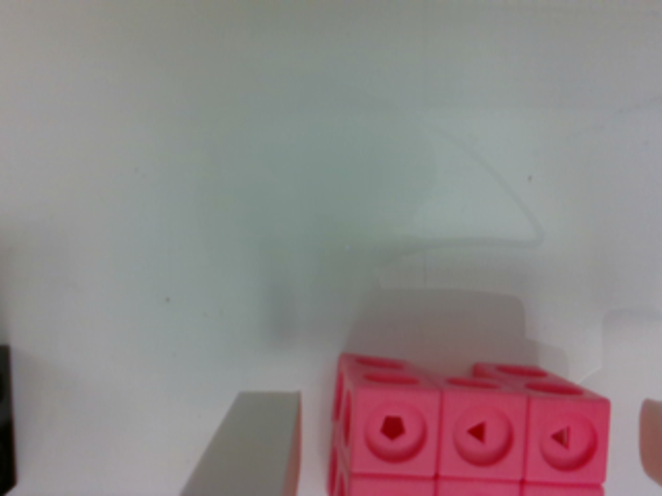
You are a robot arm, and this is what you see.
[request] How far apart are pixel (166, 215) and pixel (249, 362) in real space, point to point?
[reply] 4.6 cm
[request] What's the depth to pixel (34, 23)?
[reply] 17.0 cm
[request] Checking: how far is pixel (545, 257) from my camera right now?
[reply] 18.4 cm
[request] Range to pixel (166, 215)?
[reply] 17.4 cm
